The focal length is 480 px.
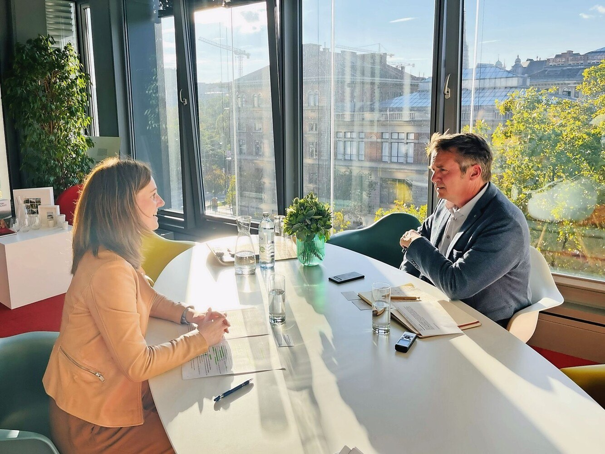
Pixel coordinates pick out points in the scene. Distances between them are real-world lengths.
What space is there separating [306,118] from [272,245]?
84.7 inches

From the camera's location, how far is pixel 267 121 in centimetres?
455

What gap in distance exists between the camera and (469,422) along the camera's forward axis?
3.79 ft

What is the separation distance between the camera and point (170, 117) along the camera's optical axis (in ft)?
17.6

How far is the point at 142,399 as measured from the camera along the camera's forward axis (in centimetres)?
159

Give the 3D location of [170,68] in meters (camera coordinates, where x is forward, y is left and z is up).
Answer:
(5.23, 1.44, 1.73)

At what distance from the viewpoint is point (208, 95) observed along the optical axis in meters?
4.93

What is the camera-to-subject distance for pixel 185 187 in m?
5.28

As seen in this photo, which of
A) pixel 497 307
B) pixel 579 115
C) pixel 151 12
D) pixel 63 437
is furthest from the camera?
pixel 151 12

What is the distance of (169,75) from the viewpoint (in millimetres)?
5254

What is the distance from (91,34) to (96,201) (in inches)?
221

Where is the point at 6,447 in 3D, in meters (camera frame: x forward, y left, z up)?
(1.19, 0.74, -0.55)

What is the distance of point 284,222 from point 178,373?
44.5 inches

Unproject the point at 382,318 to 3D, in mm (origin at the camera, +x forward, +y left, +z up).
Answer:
(1646, -275, -316)

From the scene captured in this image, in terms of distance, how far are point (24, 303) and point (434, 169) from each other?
3.60 metres

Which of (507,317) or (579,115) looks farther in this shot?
(579,115)

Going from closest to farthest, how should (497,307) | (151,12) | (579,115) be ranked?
1. (497,307)
2. (579,115)
3. (151,12)

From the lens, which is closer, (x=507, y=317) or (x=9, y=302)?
(x=507, y=317)

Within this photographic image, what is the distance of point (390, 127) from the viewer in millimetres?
3760

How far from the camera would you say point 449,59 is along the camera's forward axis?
336 cm

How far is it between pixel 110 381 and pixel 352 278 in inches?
45.8

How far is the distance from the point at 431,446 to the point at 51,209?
13.9ft

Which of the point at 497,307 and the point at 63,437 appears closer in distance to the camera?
the point at 63,437
